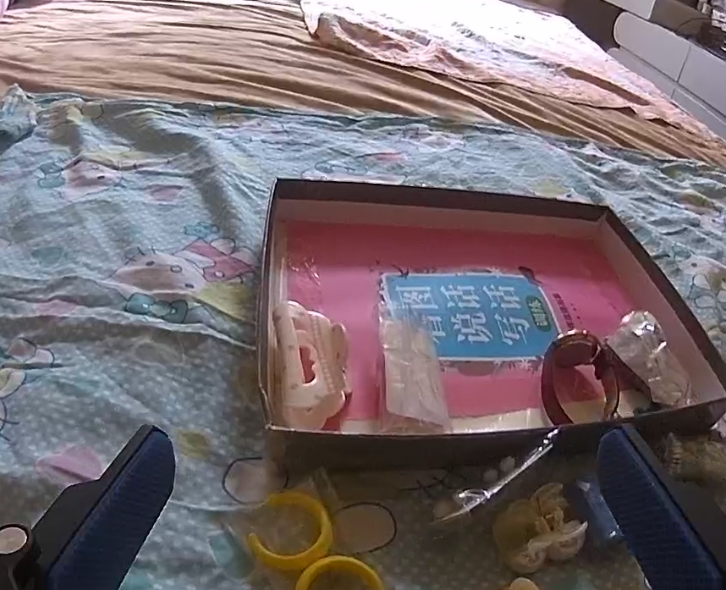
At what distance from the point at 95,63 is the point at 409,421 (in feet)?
2.37

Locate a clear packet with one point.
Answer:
[413,366]

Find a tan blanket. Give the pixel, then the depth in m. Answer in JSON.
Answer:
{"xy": [213, 46], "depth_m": 0.754}

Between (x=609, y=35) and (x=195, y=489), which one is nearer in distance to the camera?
(x=195, y=489)

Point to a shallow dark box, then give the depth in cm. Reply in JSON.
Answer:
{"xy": [609, 279], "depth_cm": 41.5}

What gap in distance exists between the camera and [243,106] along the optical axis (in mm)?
595

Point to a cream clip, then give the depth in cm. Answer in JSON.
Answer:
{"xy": [536, 526], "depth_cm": 21.8}

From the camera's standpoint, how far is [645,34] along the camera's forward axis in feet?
5.98

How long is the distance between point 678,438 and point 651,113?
0.81 meters

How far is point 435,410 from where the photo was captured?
0.27 metres

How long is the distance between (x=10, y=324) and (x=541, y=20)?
1684 millimetres

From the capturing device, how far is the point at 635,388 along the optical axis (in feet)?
1.04

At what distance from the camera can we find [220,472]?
240 mm

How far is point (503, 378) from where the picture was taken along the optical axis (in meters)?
0.31

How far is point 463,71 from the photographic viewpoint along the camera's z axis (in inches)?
30.90

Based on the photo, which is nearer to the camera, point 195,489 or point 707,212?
point 195,489

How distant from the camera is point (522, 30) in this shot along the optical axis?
4.054 feet

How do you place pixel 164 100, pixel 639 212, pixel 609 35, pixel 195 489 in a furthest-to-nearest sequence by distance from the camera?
pixel 609 35
pixel 164 100
pixel 639 212
pixel 195 489

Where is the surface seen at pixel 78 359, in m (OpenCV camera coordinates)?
(-0.166, 0.037, 0.270)

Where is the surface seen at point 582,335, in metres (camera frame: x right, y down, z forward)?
(0.137, 0.026, 0.306)

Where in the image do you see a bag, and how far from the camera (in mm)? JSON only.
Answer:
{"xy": [316, 554], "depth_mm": 199}

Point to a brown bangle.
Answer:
[578,379]

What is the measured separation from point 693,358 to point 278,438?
0.974 ft
